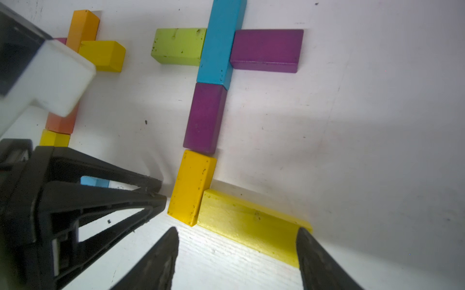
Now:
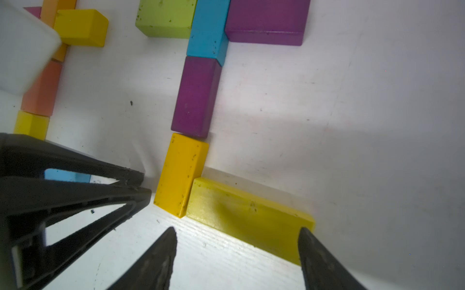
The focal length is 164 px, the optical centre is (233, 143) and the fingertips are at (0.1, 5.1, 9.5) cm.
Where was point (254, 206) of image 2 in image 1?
[258, 214]
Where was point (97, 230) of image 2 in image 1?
[119, 231]
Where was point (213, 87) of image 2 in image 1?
[220, 109]
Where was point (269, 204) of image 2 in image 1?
[272, 213]
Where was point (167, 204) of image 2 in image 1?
[179, 214]
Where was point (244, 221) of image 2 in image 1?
[249, 228]
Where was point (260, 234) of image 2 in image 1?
[263, 239]
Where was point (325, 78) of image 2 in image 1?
[318, 100]
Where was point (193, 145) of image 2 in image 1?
[203, 160]
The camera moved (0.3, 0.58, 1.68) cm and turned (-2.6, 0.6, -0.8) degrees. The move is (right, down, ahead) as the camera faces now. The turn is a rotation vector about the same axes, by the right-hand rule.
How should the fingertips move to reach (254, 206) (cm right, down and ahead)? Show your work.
In image 1: (258, 214)
Lens distortion: small
Corrected for the turn = (258, 214) rotated by (2.6, -0.6, 0.8) degrees = (255, 206)
Disparity in x = 255 - 254 = 1 px, too small to triangulate
Estimated depth ≈ 11.6 cm
Right of the camera ≈ 1.5 cm
Down from the camera ≈ 4.1 cm
From the fingertips = (right, down, depth) - fingertips = (1.5, 4.1, 11.6) - (0.1, 5.1, 9.5) = (1.4, -1.0, 2.1) cm
Would the fingertips close on that exact spot? no
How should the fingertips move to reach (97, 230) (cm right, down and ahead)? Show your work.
In image 1: (119, 231)
Lens distortion: small
Corrected for the turn = (119, 231) rotated by (2.6, -0.6, 0.8) degrees = (118, 221)
Disparity in x = 118 - 97 = 21 px
Pixels from centre = 118 - 233 = -115 px
Depth = (focal length × move right - pixels from centre × move ahead) / disparity = (164 × 0.3 - (-115) × 1.68) / 21 = (49.2 - (-193.2)) / 21 = 242.4 / 21 = 11.5 cm
Right of the camera ≈ -9.6 cm
Down from the camera ≈ 5.7 cm
From the fingertips = (right, down, depth) - fingertips = (-9.6, 5.7, 11.5) - (0.1, 5.1, 9.5) = (-9.7, 0.6, 2.0) cm
Would the fingertips close on that exact spot? no
